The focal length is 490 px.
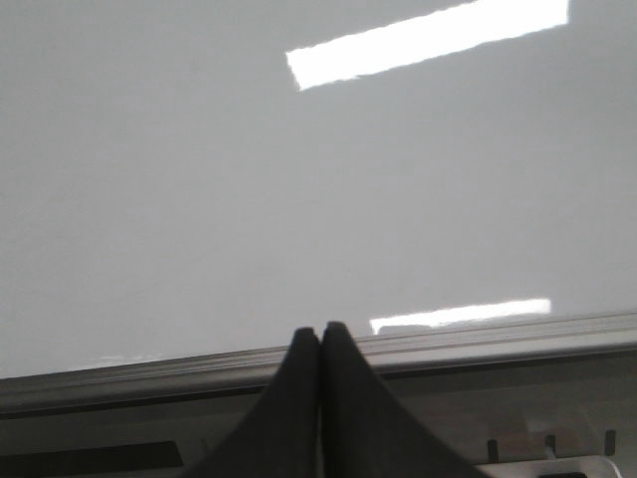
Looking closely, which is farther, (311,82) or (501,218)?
(311,82)

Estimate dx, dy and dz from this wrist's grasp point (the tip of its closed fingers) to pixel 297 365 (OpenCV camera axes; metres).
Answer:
(-0.006, -0.006, -0.025)

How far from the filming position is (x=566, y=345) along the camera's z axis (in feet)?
0.893

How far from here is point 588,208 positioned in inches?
11.09

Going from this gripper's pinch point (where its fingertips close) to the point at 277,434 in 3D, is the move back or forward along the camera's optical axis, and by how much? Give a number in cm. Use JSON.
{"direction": "back", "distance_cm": 4.6}

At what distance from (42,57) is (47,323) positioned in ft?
0.657

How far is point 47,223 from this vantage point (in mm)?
347

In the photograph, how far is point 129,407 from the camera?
0.317 metres

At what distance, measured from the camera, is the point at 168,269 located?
32.2 centimetres

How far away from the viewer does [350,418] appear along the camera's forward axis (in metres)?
0.075

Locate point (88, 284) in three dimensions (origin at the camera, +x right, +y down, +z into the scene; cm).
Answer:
(-15.8, 3.8, 33.2)

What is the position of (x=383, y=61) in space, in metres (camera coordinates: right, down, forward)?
(0.040, -0.109, 0.320)

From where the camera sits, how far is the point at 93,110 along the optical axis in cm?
35.6

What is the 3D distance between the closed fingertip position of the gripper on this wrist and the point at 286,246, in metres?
0.196

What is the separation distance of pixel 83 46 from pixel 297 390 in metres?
0.372

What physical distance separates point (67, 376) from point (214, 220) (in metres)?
0.140

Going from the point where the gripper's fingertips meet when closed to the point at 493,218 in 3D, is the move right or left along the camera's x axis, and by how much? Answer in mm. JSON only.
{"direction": "right", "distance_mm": 101}

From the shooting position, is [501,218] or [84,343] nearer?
[501,218]

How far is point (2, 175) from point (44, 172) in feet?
0.115

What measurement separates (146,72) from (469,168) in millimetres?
236

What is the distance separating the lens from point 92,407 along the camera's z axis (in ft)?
1.039

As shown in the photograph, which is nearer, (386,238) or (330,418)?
(330,418)

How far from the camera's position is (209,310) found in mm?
312

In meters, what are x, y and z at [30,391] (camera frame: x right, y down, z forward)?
(-0.192, 0.107, 0.323)

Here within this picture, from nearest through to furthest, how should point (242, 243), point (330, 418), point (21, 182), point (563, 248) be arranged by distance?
point (330, 418) < point (563, 248) < point (242, 243) < point (21, 182)

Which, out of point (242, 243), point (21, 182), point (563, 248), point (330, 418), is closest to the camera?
point (330, 418)

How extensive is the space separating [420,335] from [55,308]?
24.3 cm
